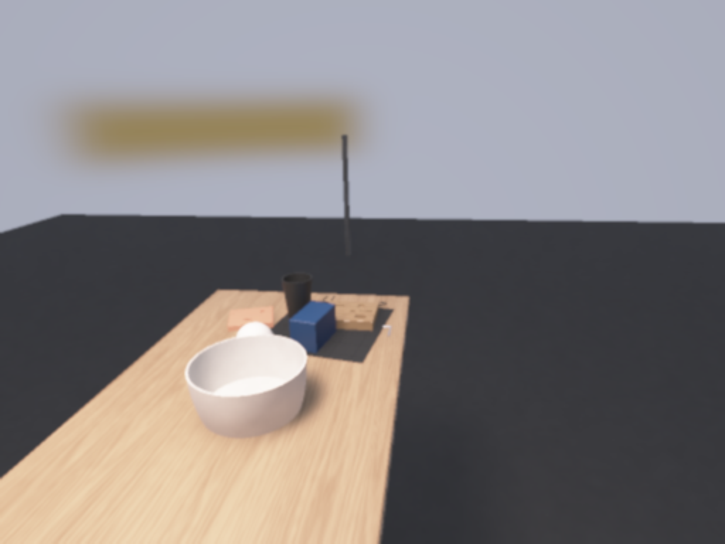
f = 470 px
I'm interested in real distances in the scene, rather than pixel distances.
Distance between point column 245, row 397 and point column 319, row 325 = 29.1cm
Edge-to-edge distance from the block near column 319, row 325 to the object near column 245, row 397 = 9.6cm
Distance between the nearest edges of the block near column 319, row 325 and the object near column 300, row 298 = 1.0cm
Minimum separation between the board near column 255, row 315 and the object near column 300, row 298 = 3.5cm
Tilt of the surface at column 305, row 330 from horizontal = 89°
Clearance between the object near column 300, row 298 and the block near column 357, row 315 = 2.4cm
